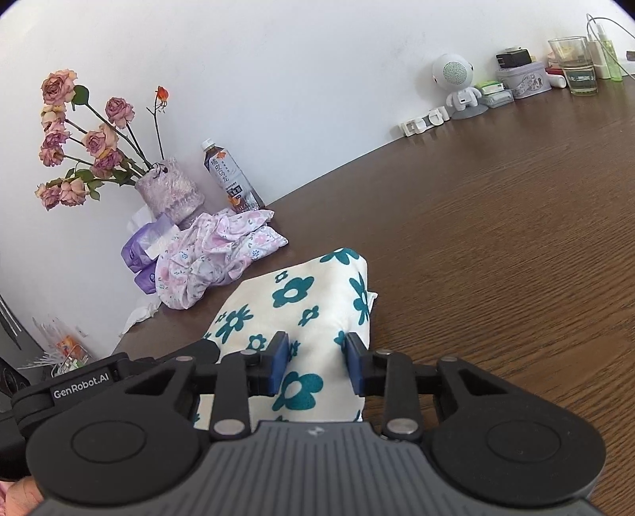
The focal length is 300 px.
1. How far does the point at (416, 251) lie from the point of view of this shot?
9.7 in
2. Is the point at (382, 233) nearer the camera than the point at (411, 280), or is it the reverse?
the point at (411, 280)
3. What's the spatial distance between the point at (382, 233) and the point at (282, 202)?
15.0 in
4. Not the pixel distance, the real one: how far is the point at (448, 197) from the point at (362, 329)?
8.2 in
5. From the camera's point of view, is the point at (448, 197) more than 6 in away?
yep
6. the depth at the point at (247, 189)?
25.6 in
7. How far does the camera sit from the point at (282, 202)?
25.2 in
8. Please report the distance between the lens and the point at (362, 329).
5.9 in
